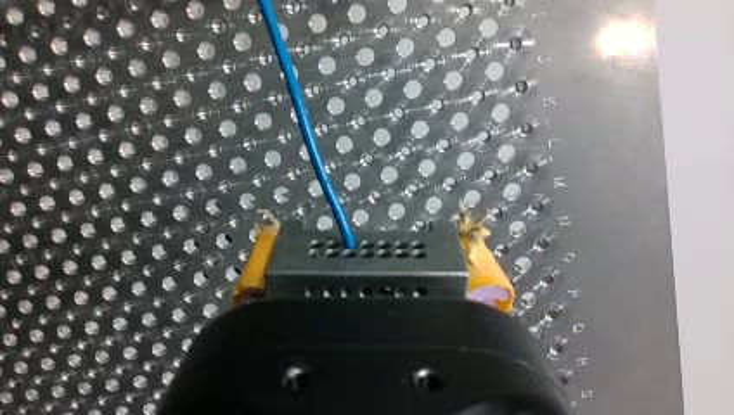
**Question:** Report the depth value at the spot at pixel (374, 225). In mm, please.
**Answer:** 280 mm

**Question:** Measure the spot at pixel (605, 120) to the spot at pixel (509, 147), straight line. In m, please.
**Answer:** 0.045 m

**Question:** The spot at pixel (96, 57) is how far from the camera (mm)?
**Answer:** 277 mm

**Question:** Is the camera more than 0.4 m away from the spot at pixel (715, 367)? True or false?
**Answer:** false

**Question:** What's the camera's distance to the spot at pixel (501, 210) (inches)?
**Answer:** 10.5 in

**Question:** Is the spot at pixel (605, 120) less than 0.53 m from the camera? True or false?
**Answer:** true

